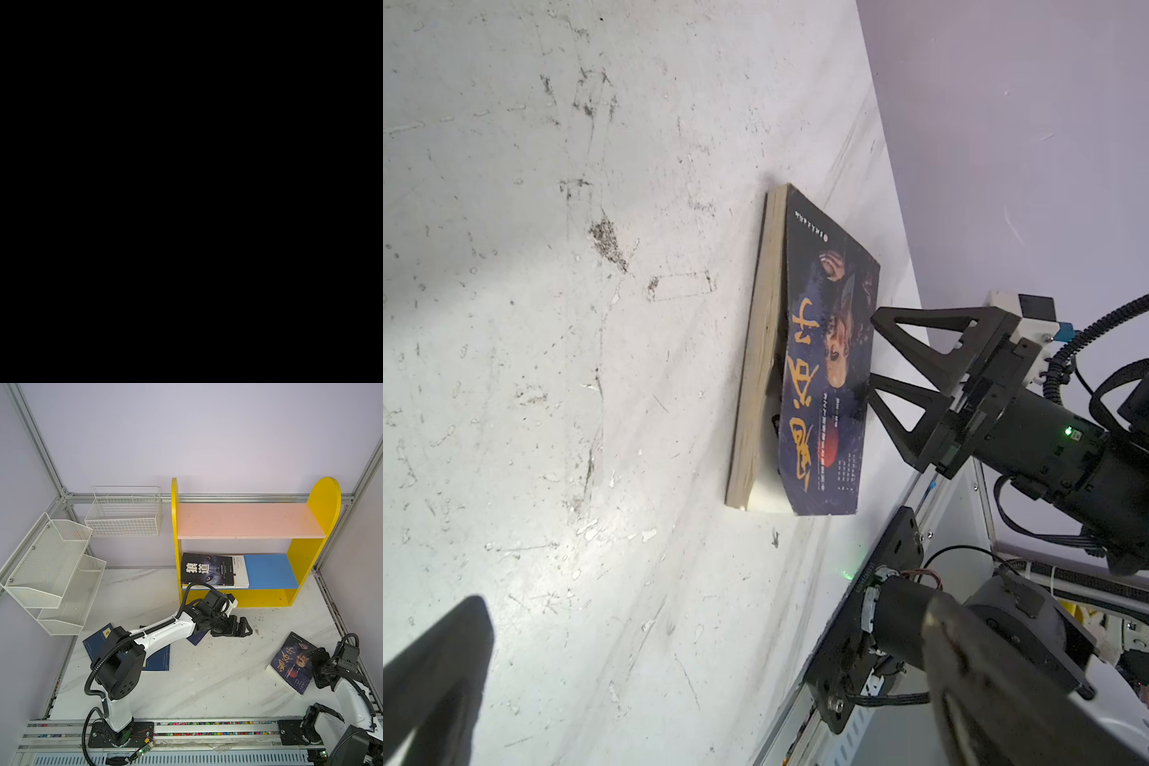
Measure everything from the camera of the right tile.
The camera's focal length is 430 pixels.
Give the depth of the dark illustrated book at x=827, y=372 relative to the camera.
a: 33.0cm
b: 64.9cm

a

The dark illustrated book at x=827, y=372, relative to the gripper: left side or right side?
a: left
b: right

b

